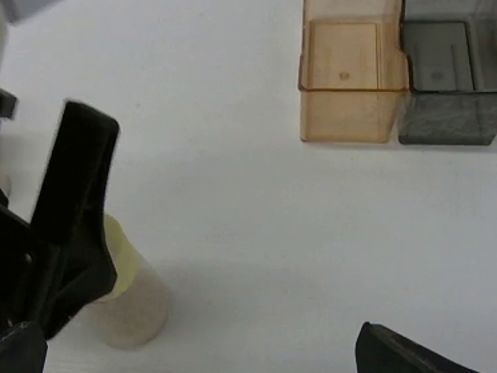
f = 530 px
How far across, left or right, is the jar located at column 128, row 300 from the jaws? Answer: left by 1.8 in
